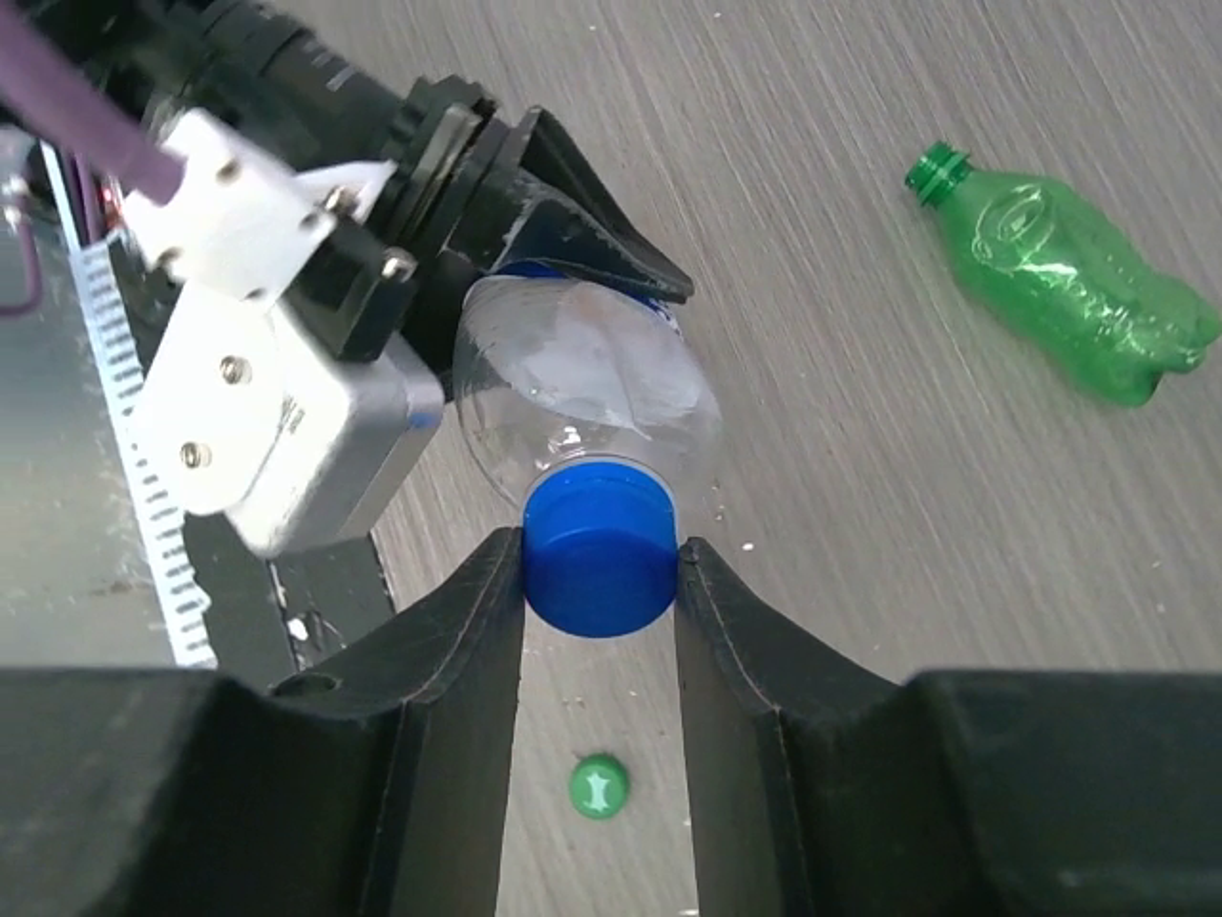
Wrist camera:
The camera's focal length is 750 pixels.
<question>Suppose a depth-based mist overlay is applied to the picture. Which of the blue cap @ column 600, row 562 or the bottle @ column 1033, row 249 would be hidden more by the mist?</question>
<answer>the bottle</answer>
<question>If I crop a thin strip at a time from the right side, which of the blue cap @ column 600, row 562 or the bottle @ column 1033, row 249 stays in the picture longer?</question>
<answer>the blue cap</answer>
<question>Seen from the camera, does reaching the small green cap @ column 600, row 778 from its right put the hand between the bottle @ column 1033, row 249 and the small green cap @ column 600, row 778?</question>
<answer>yes</answer>
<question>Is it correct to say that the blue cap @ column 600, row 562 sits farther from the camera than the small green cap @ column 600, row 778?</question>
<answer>no</answer>
